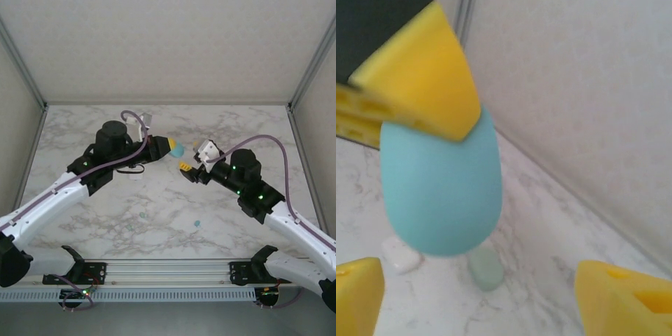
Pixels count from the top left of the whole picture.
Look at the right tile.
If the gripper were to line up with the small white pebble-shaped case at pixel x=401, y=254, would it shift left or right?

Left.

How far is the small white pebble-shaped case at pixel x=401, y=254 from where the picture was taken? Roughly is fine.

Roughly 39 centimetres.

